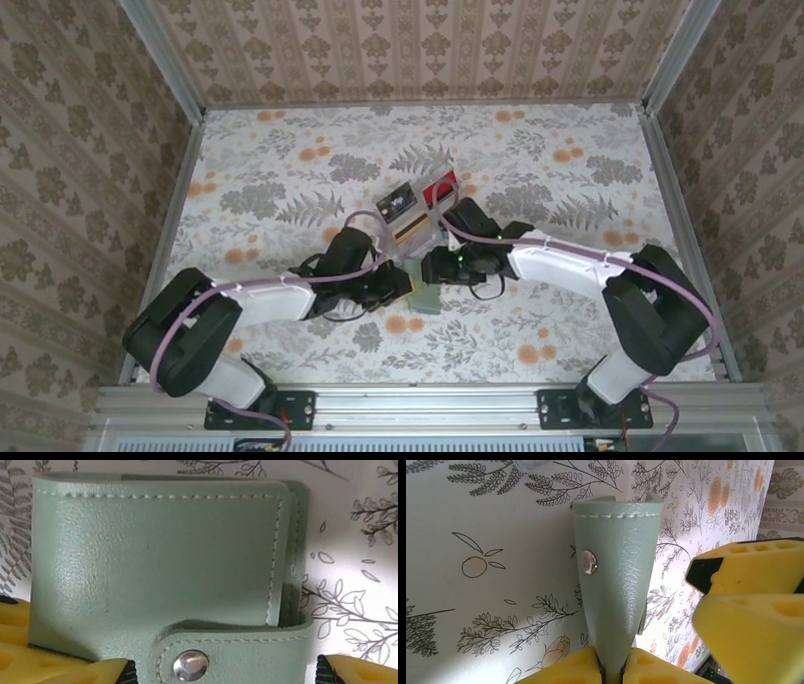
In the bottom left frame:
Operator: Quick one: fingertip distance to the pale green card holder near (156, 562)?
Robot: The pale green card holder near (156, 562) sits 0.035m from the gripper's fingertips.
